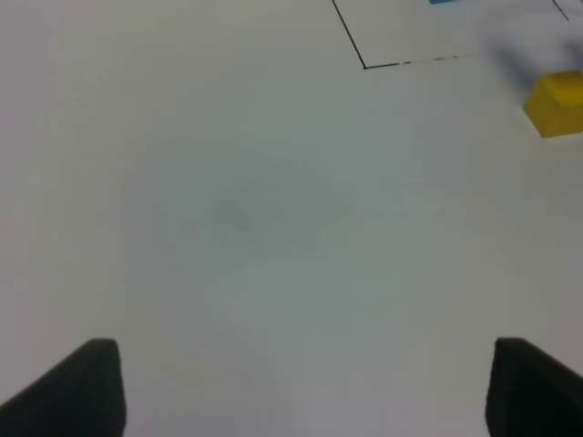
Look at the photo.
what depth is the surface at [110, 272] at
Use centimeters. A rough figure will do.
38 cm

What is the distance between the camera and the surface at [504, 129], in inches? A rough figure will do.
18 in

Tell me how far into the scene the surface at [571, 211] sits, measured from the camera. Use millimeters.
403 mm

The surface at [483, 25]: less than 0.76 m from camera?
Yes

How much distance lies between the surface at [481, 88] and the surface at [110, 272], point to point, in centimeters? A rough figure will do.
34 cm

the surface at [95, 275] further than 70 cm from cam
No

